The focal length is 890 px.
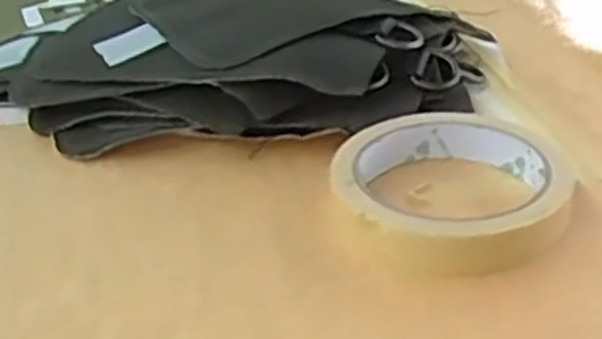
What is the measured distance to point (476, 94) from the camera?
46.1 centimetres

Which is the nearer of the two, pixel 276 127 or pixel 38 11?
pixel 276 127

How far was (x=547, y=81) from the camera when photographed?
47.2 centimetres

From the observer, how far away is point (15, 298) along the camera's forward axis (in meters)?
0.335

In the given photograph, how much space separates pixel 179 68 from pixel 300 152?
0.077 meters

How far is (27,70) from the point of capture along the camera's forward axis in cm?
46.4

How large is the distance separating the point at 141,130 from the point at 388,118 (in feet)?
0.384

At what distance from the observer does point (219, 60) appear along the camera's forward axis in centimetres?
42.5

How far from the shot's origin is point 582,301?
0.311 metres

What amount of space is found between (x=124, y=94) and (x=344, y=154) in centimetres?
12.0

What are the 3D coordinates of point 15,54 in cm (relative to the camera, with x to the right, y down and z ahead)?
(-15.7, -6.3, 48.9)

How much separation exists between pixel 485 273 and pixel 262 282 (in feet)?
0.277

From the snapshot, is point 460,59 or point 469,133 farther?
point 460,59

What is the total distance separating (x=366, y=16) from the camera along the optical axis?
0.447 m

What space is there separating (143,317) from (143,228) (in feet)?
0.189

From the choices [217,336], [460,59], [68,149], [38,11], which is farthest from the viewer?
[38,11]

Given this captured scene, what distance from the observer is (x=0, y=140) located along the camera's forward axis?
1.440ft

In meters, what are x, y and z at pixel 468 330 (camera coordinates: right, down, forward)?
(0.058, 0.056, 0.307)

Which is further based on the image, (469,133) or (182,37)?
(182,37)

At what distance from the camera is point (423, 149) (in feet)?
1.317

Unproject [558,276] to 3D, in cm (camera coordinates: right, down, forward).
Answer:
(9.6, 4.0, 32.7)

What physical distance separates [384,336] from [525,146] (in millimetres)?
120

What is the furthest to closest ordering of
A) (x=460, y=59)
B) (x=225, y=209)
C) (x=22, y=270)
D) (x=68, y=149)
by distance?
1. (x=460, y=59)
2. (x=68, y=149)
3. (x=225, y=209)
4. (x=22, y=270)
